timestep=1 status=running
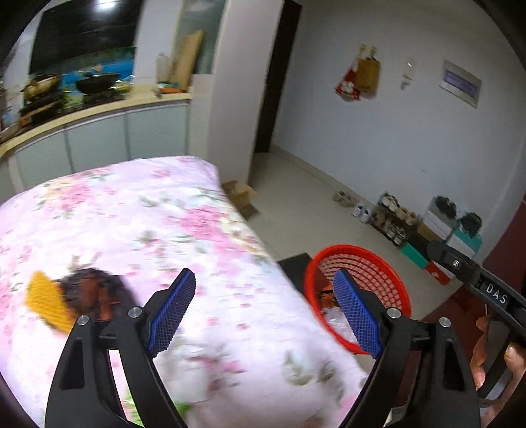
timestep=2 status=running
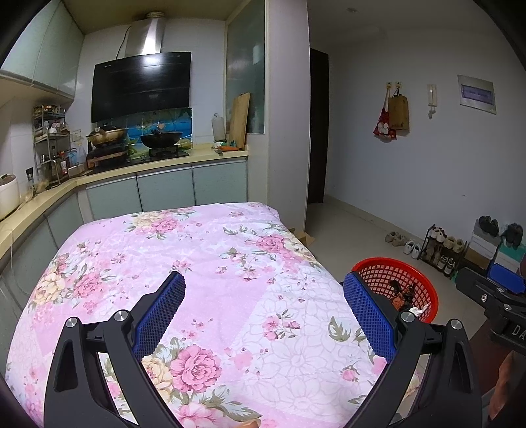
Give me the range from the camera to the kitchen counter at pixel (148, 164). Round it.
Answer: roughly 105 centimeters
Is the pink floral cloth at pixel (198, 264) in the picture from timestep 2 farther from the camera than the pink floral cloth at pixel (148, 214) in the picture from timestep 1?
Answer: yes
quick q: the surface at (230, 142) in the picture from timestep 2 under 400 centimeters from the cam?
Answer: yes
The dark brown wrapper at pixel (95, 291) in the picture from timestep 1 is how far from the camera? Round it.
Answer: roughly 14 centimeters
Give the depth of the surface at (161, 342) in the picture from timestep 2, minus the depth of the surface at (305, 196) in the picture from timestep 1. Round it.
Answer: -159 centimeters
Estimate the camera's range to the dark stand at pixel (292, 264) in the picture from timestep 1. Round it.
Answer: roughly 53 centimeters
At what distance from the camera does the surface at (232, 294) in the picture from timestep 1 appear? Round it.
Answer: roughly 22 centimeters
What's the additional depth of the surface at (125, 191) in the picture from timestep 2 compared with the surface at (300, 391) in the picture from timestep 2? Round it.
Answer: roughly 87 centimeters
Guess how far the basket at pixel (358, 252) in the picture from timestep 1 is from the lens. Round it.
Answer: roughly 35 centimeters
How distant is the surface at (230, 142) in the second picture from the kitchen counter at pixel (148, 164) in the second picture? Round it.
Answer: roughly 64 centimeters
